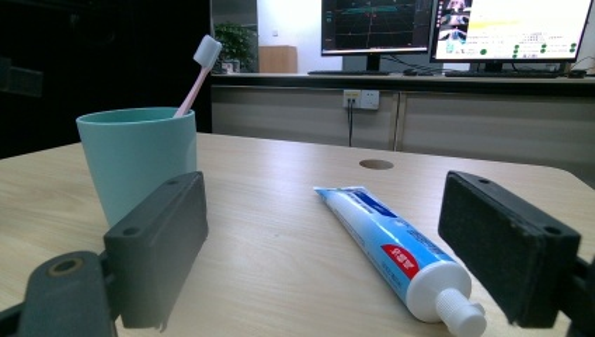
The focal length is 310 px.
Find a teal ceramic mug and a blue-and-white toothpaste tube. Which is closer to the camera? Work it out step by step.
Teal ceramic mug: pixel (139, 143), depth ≈ 21.1 cm
Blue-and-white toothpaste tube: pixel (428, 280), depth ≈ 15.7 cm
Comparison: 15.7 < 21.1
Closer: blue-and-white toothpaste tube
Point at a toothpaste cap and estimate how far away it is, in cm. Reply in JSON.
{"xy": [462, 313], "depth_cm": 14.0}
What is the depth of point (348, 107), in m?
1.431
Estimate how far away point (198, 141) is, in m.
0.591
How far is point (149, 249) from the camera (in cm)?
6.2
